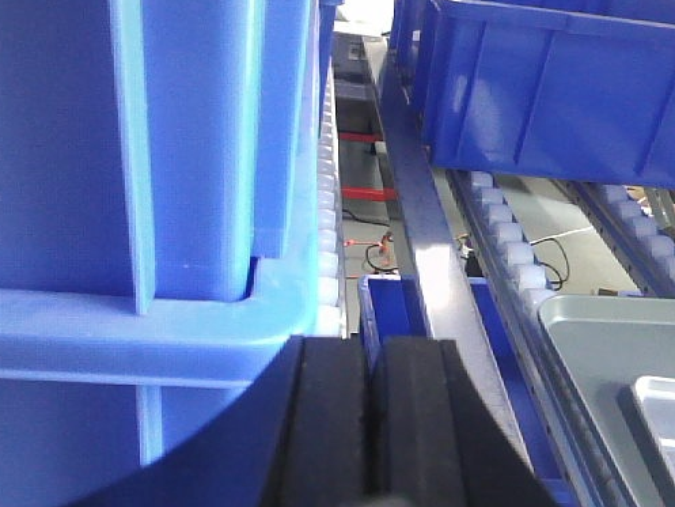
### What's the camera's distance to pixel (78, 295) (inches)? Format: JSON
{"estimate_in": 8.0}

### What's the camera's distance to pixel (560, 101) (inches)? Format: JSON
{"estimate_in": 25.9}

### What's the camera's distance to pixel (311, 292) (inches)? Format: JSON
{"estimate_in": 8.4}

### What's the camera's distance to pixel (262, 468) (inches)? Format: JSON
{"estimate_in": 3.1}

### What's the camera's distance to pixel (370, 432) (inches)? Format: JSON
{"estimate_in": 3.7}

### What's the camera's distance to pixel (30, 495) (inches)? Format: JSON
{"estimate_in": 9.8}

